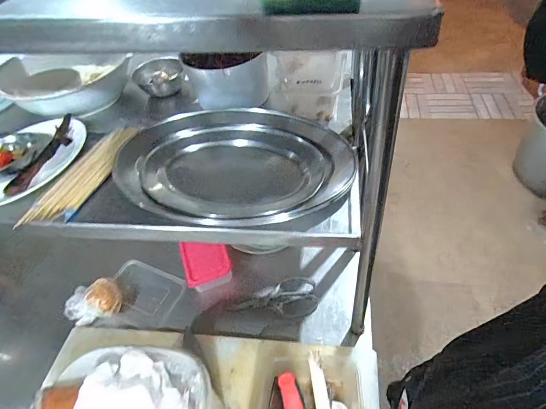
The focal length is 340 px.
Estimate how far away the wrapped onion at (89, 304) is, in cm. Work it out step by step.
Opposite edges: (63, 314), (121, 290)
Real span ≈ 12.9 cm
Span in pixels = √((121 - 63)² + (314 - 290)²) = 63 px
Depth = focal length · real span / span in pixels = 340 · 12.9 / 63 = 69.6 cm
